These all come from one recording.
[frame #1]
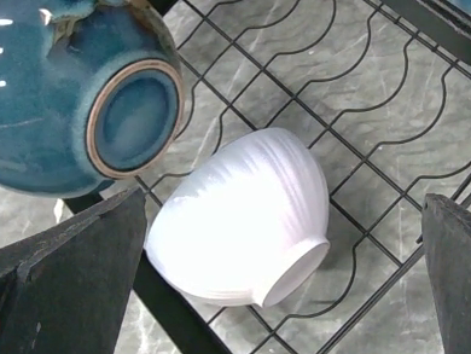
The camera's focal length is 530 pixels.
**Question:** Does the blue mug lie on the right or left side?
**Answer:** Left

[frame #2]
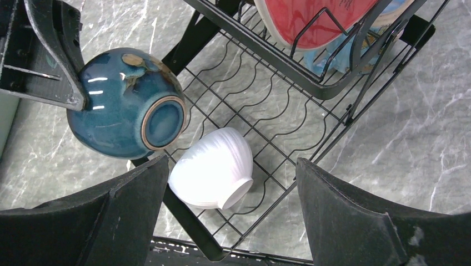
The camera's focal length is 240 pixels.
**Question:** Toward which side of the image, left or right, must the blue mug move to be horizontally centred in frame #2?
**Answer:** Right

